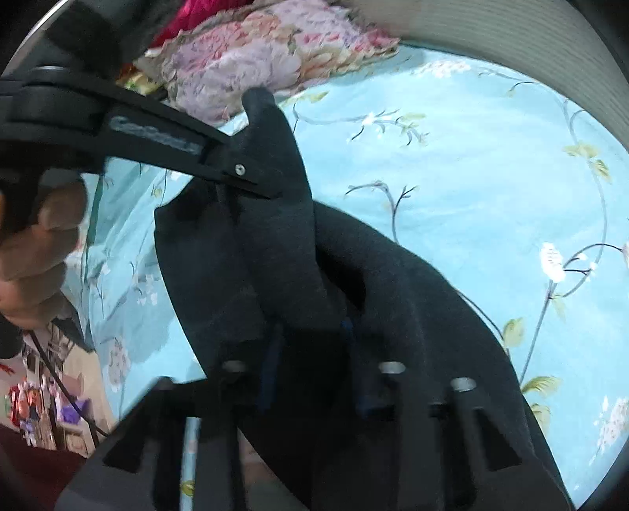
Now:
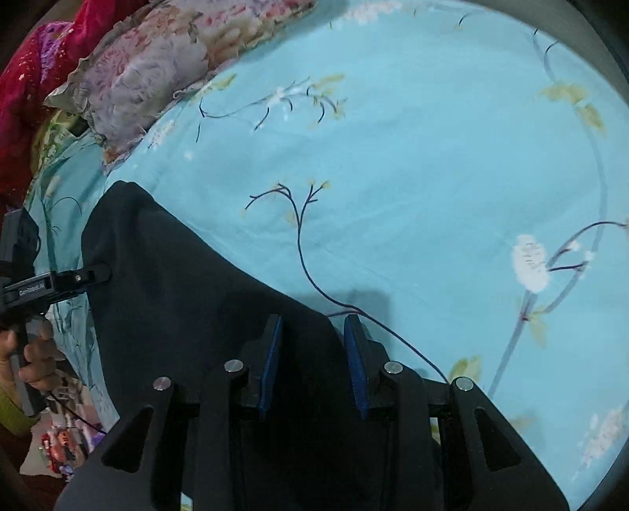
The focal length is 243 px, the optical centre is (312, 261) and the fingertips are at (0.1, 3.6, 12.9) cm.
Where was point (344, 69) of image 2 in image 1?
[425, 110]
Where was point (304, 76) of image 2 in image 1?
[393, 108]
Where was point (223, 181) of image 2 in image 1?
[323, 171]
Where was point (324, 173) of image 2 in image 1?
[412, 180]
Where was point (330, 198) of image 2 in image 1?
[418, 198]
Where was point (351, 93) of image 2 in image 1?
[431, 128]
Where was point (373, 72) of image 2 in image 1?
[447, 117]
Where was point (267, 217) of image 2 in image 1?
[365, 203]
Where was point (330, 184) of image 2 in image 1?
[419, 188]
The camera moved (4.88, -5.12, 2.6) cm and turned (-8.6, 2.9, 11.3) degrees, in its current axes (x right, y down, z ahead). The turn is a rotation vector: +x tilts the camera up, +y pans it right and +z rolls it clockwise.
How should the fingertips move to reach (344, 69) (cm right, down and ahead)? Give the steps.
Same point in image 1: (425, 110)
Lens distortion: too large to triangulate
Depth by eye ≈ 15.8 cm
Right of the camera ≈ 2.7 cm
Down from the camera ≈ -16.3 cm
Offset = (right, down, depth) − fingertips = (2.7, -16.3, 15.8) − (0.1, 3.6, 12.9) = (2.6, -19.9, 2.9) cm
Between the fingers? no
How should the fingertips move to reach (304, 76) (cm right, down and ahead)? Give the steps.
Same point in image 1: (393, 108)
Lens distortion: too large to triangulate
Depth by eye ≈ 17.3 cm
Right of the camera ≈ -0.7 cm
Down from the camera ≈ -16.8 cm
Offset = (right, down, depth) − fingertips = (-0.7, -16.8, 17.3) − (0.1, 3.6, 12.9) = (-0.8, -20.4, 4.4) cm
Between the fingers? no
